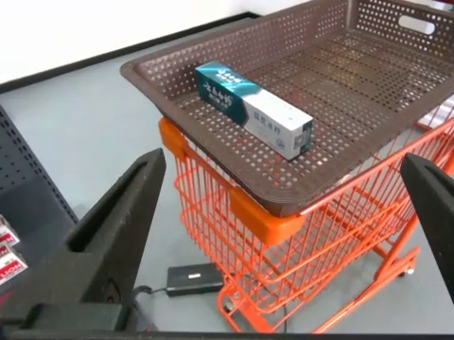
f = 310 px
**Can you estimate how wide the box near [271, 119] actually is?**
63 mm

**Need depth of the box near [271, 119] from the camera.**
404 mm

